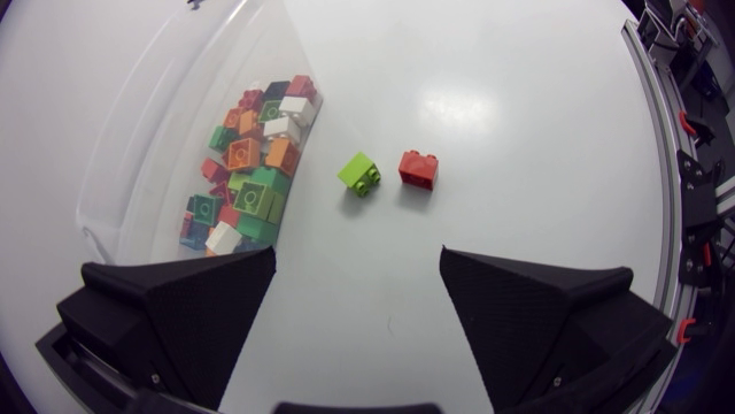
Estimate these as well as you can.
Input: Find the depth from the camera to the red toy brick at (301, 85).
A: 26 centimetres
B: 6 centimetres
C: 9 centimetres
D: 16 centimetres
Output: A
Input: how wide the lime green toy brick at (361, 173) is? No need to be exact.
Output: 3 centimetres
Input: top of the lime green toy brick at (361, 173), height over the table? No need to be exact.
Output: 3 centimetres
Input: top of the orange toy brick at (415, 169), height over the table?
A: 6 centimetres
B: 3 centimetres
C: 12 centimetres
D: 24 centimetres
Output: B
